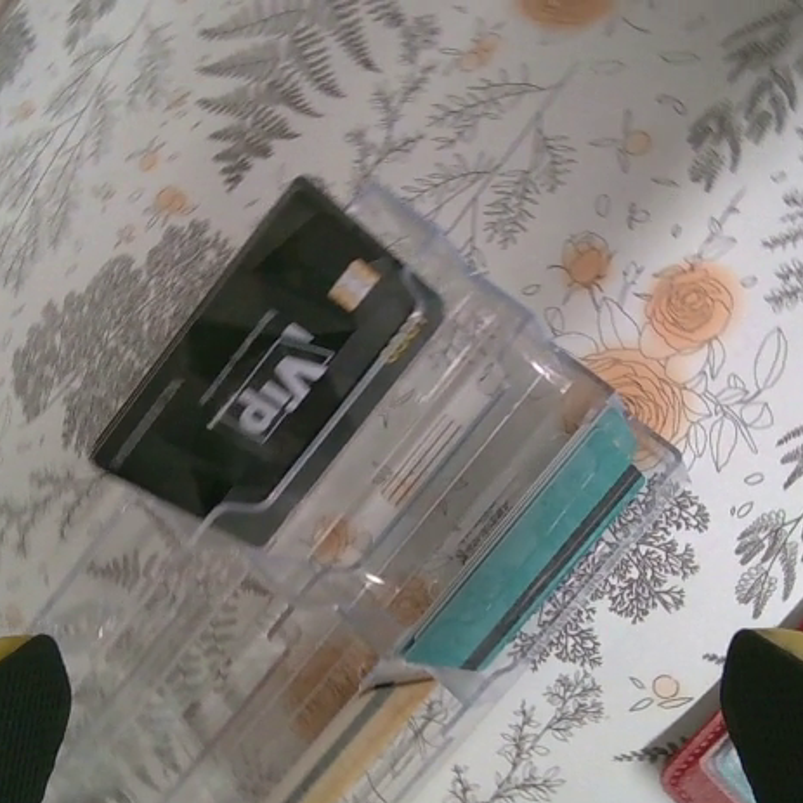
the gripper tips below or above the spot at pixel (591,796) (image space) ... above
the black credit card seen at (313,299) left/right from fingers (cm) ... left 2
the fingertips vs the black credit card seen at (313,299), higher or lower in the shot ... lower
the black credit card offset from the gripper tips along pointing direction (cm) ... 10
